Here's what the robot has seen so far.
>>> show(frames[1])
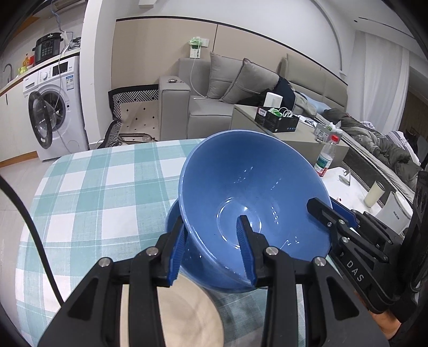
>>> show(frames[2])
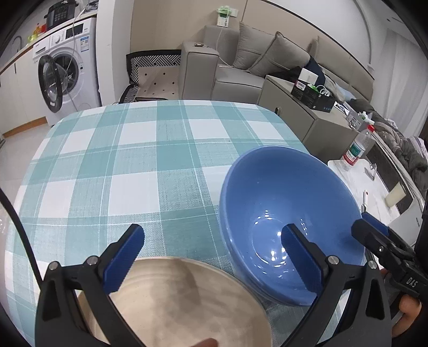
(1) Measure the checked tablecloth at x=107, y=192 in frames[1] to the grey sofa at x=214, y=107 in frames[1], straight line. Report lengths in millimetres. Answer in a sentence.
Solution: The real-world distance between the checked tablecloth at x=107, y=192 in frames[1] and the grey sofa at x=214, y=107 in frames[1] is approximately 1092 mm.
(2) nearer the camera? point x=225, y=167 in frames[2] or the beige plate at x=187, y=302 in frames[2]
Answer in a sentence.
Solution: In the depth comparison of point x=225, y=167 in frames[2] and the beige plate at x=187, y=302 in frames[2], the closer one is the beige plate at x=187, y=302 in frames[2].
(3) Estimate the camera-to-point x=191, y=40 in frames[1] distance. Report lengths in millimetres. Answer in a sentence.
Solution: Point x=191, y=40 in frames[1] appears at a camera distance of 1164 mm.
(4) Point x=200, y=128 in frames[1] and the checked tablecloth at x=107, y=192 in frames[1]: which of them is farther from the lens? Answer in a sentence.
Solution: Between point x=200, y=128 in frames[1] and the checked tablecloth at x=107, y=192 in frames[1], the more distant from the lens is point x=200, y=128 in frames[1].
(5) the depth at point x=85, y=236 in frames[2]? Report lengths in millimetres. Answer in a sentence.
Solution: Point x=85, y=236 in frames[2] appears at a camera distance of 159 mm.
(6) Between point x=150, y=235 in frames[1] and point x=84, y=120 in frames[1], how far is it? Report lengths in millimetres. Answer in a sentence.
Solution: Between point x=84, y=120 in frames[1] and point x=150, y=235 in frames[1], the distance is 1286 mm.
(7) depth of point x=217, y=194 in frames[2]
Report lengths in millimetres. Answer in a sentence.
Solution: The distance between the lens and point x=217, y=194 in frames[2] is 244 mm.
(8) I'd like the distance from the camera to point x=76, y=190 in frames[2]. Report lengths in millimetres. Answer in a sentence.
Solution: Along the camera's viewing axis, point x=76, y=190 in frames[2] is 198 mm out.
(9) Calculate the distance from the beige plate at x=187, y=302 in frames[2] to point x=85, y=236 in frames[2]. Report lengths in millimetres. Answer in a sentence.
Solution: A straight line from the beige plate at x=187, y=302 in frames[2] to point x=85, y=236 in frames[2] would be 154 mm long.
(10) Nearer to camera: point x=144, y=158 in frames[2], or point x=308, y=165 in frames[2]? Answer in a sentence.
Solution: Comparing how far point x=144, y=158 in frames[2] and point x=308, y=165 in frames[2] are from the camera, the nearer is point x=308, y=165 in frames[2].
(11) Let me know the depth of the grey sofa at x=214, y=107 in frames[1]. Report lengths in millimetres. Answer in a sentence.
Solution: The grey sofa at x=214, y=107 in frames[1] lies at roughly 1207 mm from the camera.
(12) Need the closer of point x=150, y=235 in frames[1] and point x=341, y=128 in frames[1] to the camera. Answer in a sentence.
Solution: Comparing how far point x=150, y=235 in frames[1] and point x=341, y=128 in frames[1] are from the camera, the nearer is point x=150, y=235 in frames[1].
